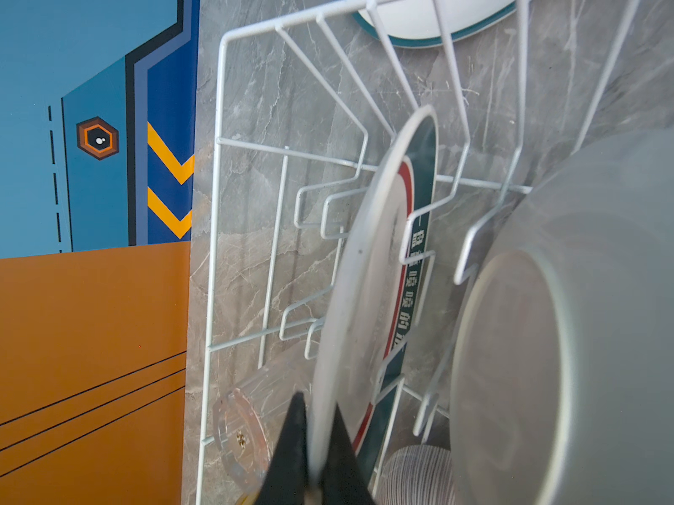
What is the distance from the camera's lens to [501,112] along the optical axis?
0.615 feet

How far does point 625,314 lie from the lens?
0.233 ft

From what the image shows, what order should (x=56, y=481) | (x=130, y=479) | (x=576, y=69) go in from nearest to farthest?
1. (x=576, y=69)
2. (x=56, y=481)
3. (x=130, y=479)

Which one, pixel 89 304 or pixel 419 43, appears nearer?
pixel 419 43

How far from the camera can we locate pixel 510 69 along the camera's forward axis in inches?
7.17

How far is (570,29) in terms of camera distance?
165mm

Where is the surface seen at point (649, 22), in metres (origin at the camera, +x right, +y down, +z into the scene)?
(0.151, -0.105, 0.150)

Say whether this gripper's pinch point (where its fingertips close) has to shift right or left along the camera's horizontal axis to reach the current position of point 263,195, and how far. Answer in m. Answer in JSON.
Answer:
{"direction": "left", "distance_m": 0.078}

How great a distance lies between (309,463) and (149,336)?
1.633 ft

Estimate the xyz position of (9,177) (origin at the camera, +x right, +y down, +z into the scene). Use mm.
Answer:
(-354, -76, 276)

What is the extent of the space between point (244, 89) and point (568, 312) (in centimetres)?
35.3

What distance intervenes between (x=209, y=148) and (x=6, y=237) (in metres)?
0.243

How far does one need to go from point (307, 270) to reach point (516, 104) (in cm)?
20.8

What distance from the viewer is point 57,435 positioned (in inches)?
14.77

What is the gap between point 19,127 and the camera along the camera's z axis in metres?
0.272

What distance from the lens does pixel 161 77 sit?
0.365 m

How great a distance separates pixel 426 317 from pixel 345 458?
0.577ft

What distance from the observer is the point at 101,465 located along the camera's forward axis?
1.434 ft

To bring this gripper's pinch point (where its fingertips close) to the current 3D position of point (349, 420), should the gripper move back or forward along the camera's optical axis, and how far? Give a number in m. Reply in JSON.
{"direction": "forward", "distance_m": 0.042}

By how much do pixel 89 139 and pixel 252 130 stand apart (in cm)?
20.5

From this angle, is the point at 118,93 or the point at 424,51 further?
the point at 118,93

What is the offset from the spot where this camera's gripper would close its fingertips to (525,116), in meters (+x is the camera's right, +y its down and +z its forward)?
(0.122, -0.127, 0.087)

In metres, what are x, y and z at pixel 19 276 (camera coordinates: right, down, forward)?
(-0.373, 0.026, 0.302)

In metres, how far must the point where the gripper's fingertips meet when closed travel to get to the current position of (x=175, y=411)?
0.580

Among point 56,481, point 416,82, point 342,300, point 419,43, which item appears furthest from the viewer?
point 56,481

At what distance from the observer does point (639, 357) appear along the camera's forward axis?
0.217 ft

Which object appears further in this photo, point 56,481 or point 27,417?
point 56,481
